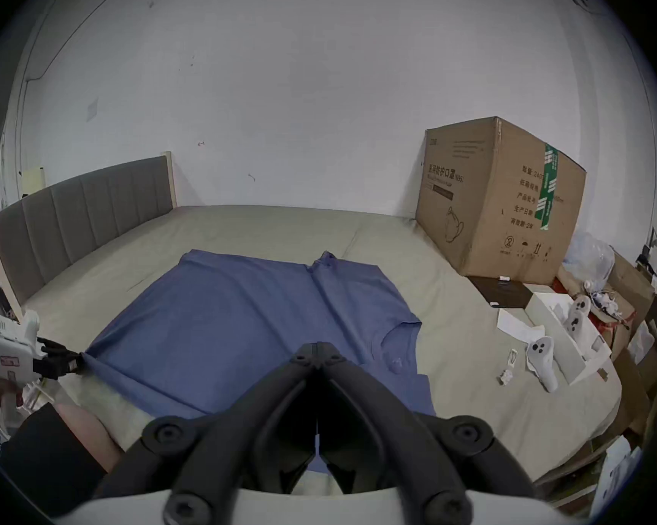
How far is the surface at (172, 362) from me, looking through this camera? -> 272 millimeters.
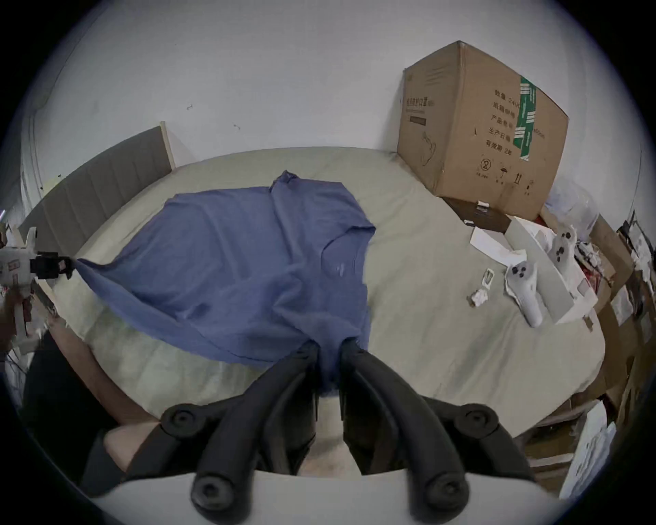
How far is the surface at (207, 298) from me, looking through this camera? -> 241 millimeters.
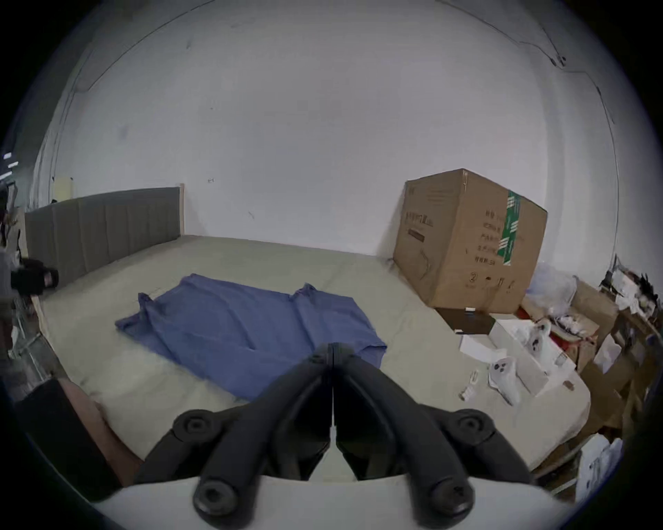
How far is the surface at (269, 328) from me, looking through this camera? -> 432 millimeters.
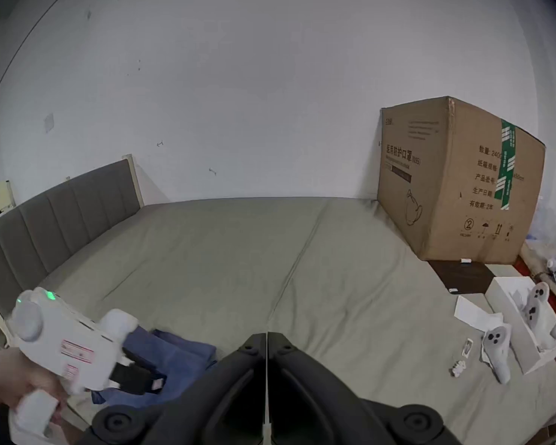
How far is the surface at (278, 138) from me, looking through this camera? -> 1075 millimeters.
